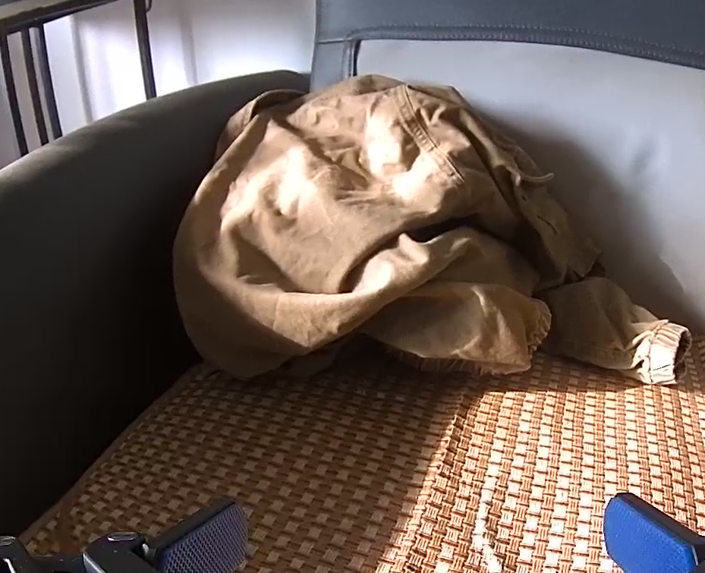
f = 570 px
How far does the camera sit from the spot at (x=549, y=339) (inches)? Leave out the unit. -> 21.7
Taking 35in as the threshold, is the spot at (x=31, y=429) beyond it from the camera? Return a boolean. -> false
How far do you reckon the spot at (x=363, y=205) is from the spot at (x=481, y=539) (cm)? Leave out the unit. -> 28.6
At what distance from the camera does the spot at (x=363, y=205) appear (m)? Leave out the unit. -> 0.484
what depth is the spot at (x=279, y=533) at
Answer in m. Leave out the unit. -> 0.366
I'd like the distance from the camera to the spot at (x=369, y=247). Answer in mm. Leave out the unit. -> 453
